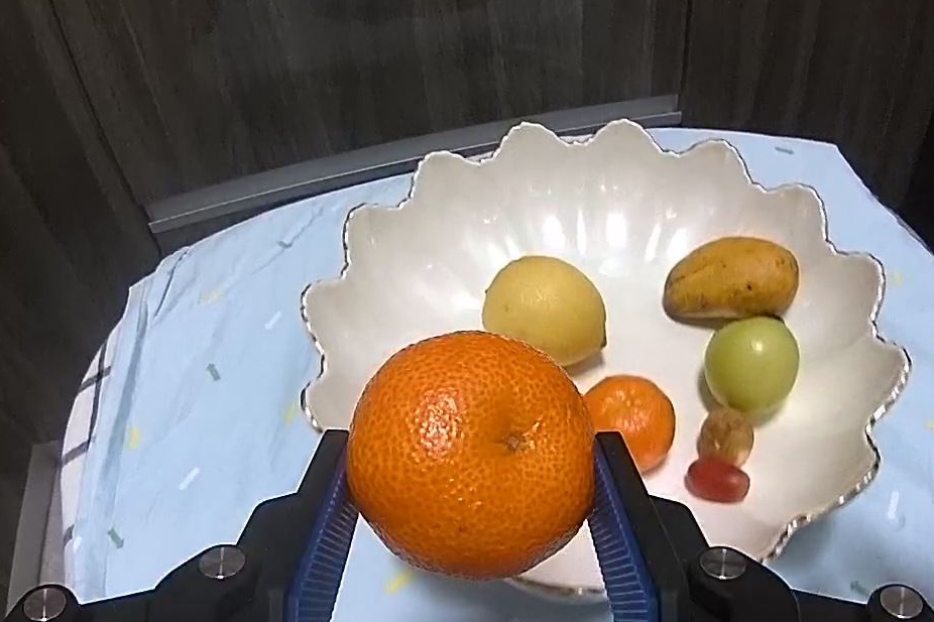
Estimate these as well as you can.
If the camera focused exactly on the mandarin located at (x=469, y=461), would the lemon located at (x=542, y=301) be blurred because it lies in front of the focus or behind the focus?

behind the focus

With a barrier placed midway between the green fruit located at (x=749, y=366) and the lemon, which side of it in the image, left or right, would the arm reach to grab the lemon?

left

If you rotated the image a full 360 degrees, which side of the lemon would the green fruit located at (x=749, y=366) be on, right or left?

right

